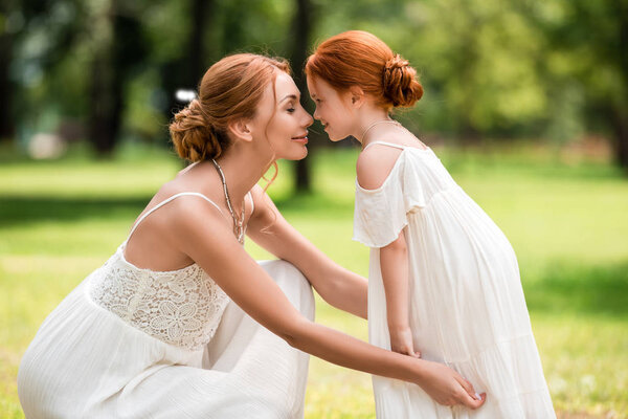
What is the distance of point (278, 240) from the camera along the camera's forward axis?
3.34 metres

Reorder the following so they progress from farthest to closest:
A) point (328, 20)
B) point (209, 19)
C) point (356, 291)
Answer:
1. point (328, 20)
2. point (209, 19)
3. point (356, 291)

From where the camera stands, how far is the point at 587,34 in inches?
458

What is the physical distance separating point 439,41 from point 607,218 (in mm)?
16626

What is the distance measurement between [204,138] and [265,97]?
0.98 ft

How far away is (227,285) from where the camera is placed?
2.69m

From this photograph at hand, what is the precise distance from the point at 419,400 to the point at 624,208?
59.7 feet

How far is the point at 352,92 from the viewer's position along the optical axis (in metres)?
2.87

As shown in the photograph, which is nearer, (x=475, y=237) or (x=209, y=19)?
(x=475, y=237)

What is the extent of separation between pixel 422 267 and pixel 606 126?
48.8 metres

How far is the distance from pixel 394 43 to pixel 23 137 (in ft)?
170

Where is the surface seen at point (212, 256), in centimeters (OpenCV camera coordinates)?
(-38, 17, 266)

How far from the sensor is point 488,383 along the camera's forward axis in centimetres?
267

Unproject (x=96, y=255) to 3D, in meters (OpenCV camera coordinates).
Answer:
(-3.21, 0.67, 10.46)

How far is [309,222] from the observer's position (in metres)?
14.6

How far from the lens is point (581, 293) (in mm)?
9164

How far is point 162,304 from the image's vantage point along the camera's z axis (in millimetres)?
2791

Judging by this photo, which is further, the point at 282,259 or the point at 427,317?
the point at 282,259

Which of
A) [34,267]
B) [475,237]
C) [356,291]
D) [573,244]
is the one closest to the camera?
[475,237]

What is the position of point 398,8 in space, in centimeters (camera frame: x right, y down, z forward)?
(347, -826, 2917)

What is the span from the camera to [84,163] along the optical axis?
31.9 meters

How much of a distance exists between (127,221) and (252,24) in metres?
16.2

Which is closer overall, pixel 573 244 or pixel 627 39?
pixel 627 39
